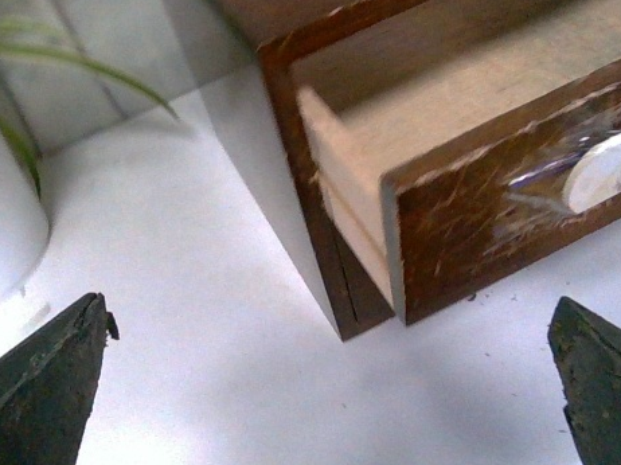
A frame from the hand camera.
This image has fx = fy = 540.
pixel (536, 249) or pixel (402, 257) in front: Pixel (402, 257).
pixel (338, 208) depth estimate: 23.0 centimeters.
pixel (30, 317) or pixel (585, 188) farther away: Pixel (30, 317).
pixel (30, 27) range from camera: 42.8 centimeters.
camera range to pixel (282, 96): 20.2 centimeters.
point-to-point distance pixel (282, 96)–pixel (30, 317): 30.9 centimeters.
